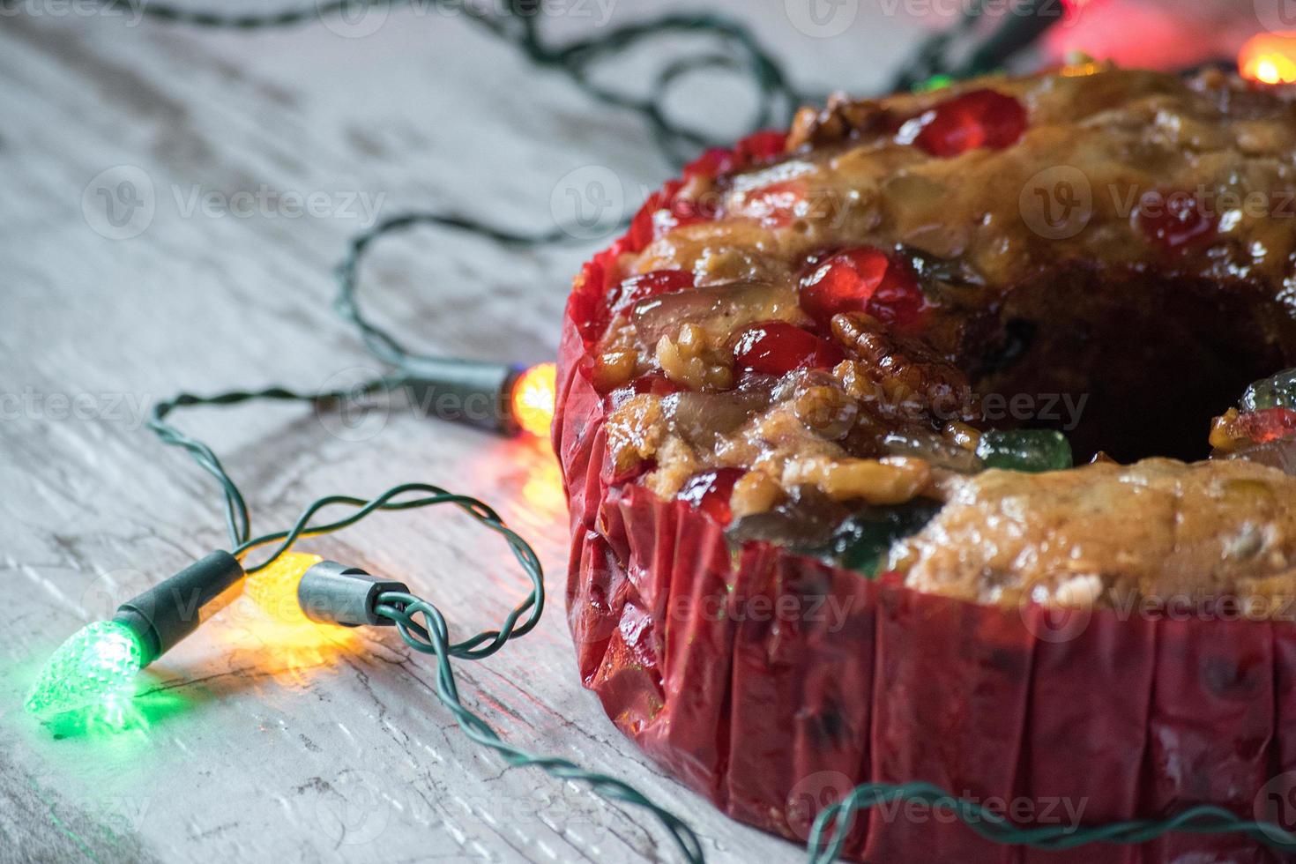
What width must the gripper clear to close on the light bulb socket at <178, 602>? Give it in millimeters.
8
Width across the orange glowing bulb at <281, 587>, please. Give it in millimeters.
12
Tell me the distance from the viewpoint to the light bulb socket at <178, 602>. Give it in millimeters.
301
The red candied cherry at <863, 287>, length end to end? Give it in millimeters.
18
